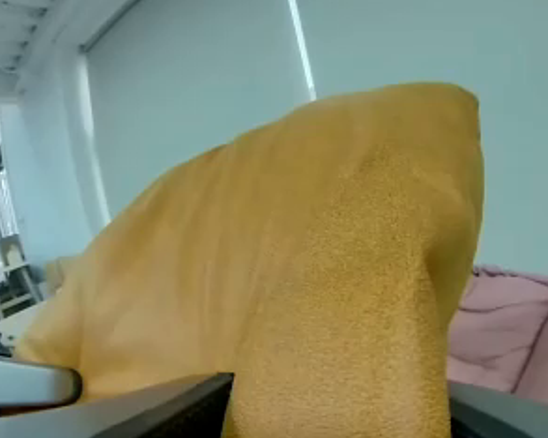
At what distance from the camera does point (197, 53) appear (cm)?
134 cm.

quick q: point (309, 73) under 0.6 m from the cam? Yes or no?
No.

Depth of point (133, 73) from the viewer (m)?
1.58 m.

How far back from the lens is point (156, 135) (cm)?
156 cm.

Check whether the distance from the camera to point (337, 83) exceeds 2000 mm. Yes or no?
No.

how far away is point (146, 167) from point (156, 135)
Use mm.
200 mm.

